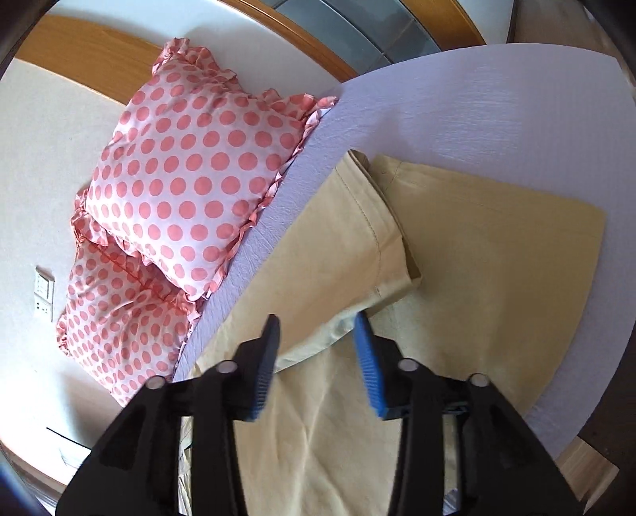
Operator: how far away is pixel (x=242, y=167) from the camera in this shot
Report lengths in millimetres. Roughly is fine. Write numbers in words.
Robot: three hundred thirty-six millimetres
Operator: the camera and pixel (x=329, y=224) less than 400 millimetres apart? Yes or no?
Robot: yes
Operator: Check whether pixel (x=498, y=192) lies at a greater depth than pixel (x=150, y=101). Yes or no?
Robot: no
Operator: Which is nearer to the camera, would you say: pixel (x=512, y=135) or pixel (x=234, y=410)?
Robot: pixel (x=234, y=410)
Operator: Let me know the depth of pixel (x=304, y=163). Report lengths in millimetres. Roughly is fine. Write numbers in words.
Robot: three hundred thirty-one millimetres
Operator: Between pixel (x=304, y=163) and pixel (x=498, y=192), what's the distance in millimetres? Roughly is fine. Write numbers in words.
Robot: two hundred seventy-four millimetres
